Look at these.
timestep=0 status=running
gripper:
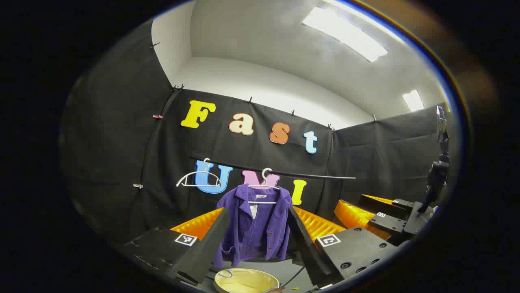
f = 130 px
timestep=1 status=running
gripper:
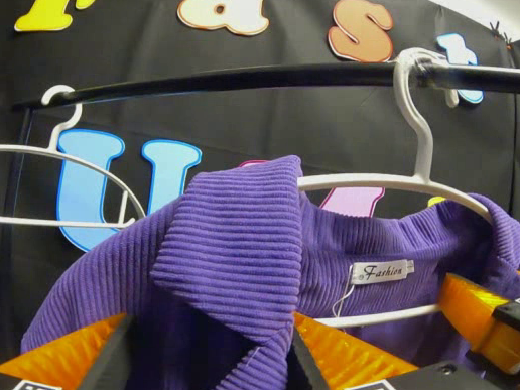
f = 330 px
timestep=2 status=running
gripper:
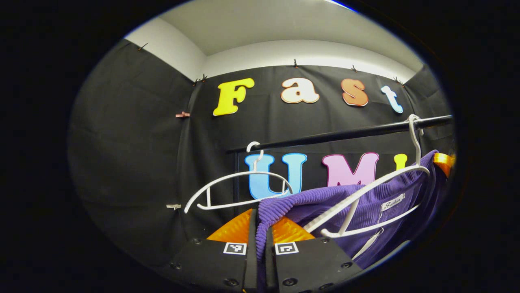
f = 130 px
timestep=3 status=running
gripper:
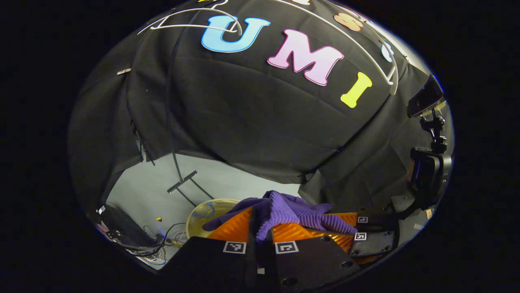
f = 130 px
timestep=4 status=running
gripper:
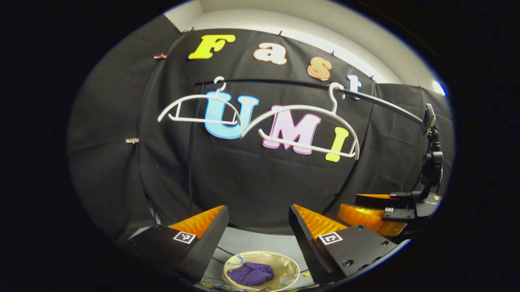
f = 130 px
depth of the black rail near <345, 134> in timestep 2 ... 192 millimeters.
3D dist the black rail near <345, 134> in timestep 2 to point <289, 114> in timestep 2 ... 560 millimeters.
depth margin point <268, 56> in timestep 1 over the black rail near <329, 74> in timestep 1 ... 531 millimeters.
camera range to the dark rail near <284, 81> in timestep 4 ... 307 millimeters.
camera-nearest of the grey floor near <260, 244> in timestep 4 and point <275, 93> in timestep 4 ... Point <275, 93> in timestep 4.
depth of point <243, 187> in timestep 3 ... 1060 millimeters.
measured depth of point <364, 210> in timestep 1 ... 726 millimeters.
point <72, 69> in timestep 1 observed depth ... 637 millimeters.
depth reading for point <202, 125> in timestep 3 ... 784 millimeters.
